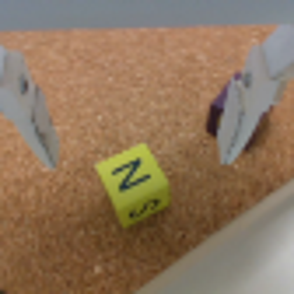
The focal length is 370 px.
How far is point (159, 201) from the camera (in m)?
0.233
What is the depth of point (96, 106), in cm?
29.6
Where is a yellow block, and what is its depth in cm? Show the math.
Pixel: (138, 187)
Edges: (108, 197), (158, 172)
Span in pixels = sqrt((158 - 108)**2 + (197 - 172)**2) = 56 px
Physical span ~ 3.3 cm
Distance = focal length * physical span / span in pixels = 370 * 3.3 / 56 = 21.8 cm
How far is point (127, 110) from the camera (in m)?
0.293
